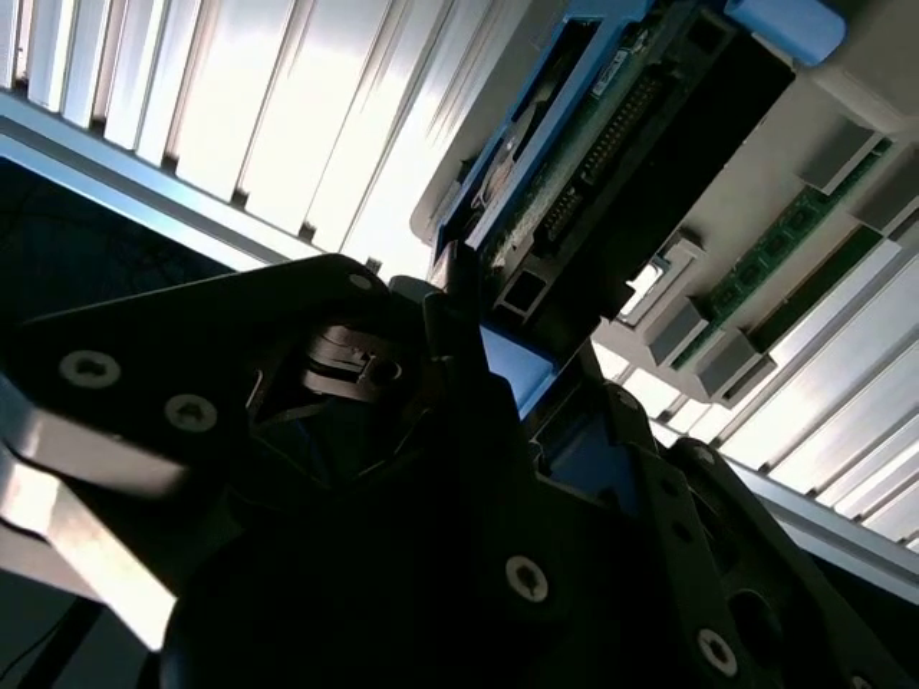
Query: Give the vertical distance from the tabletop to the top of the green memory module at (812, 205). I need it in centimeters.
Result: 2.8 cm
